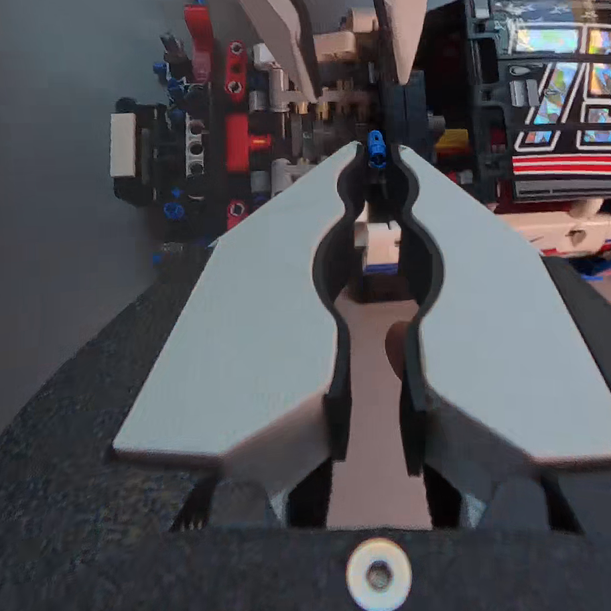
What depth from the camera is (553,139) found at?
15.7 centimetres

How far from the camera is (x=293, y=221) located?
10.2 centimetres

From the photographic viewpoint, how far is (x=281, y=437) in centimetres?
7.2

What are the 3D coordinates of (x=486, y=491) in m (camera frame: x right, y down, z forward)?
(0.024, 0.023, 0.074)

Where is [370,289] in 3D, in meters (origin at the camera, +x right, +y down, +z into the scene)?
(0.027, -0.009, 0.217)

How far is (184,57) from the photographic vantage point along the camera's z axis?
0.687ft

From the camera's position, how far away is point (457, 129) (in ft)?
0.631

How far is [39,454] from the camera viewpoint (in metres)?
0.073

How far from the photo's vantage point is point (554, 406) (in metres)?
0.069

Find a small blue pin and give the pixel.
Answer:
(376, 152)

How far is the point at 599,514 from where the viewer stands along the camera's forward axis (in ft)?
0.196
